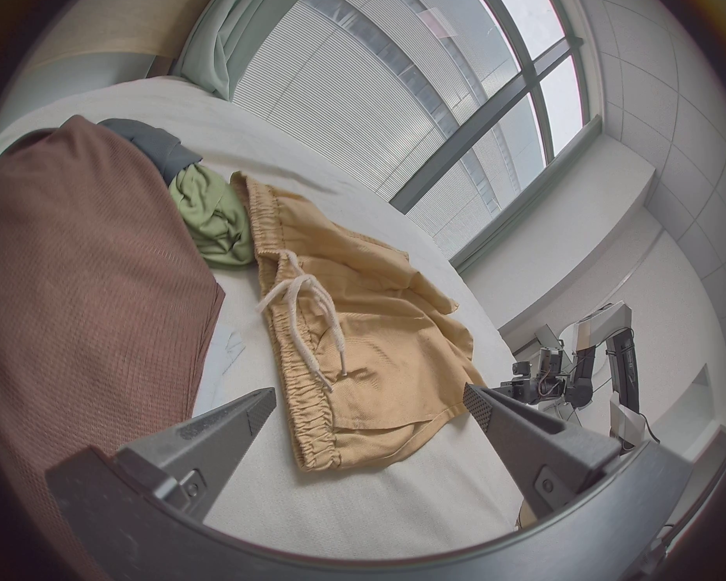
[INFO] pixel column 377, row 123 camera distance: 92.2 centimeters
[INFO] distance between pixel column 377, row 123 and pixel column 437, row 334: 117.9 centimeters
[INFO] depth to pixel column 190, row 389: 8.0 centimeters
[INFO] viewer distance to pixel column 529, row 244: 150.3 centimeters
[INFO] Distance (pixel column 341, row 391, pixel column 430, row 161): 146.2 centimeters
